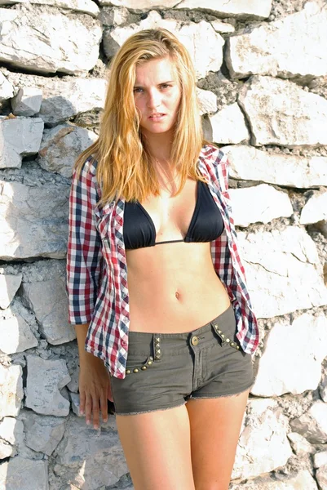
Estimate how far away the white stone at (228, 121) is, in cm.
285.5
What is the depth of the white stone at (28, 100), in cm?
252.7
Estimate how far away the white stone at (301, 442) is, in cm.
306.8
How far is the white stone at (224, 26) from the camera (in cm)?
284.4
